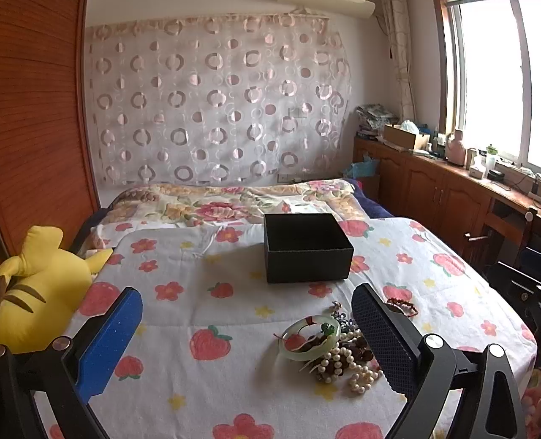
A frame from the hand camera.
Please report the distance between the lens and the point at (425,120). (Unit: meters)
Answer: 1.839 meters.
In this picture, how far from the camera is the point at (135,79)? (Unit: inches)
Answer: 65.9 inches.
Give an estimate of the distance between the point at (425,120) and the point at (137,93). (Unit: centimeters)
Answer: 243.0 centimeters.
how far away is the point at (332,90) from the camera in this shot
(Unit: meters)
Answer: 2.054 meters.
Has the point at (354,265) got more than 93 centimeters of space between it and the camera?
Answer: No.
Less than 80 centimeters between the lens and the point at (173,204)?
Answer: No.
